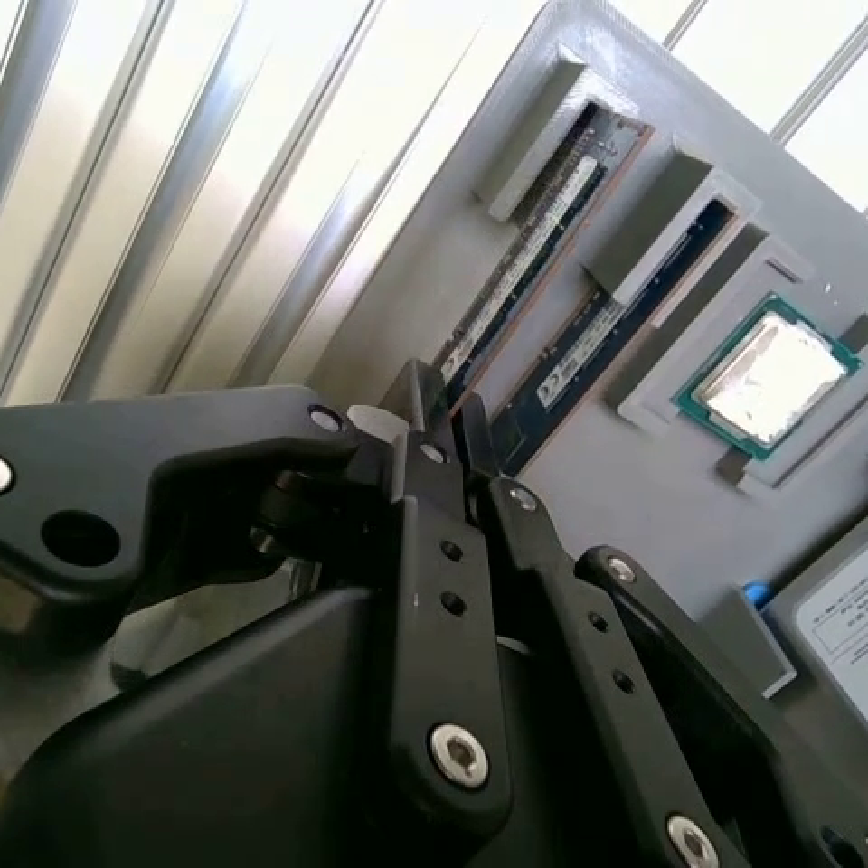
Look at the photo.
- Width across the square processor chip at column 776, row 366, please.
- About 37 millimeters across.
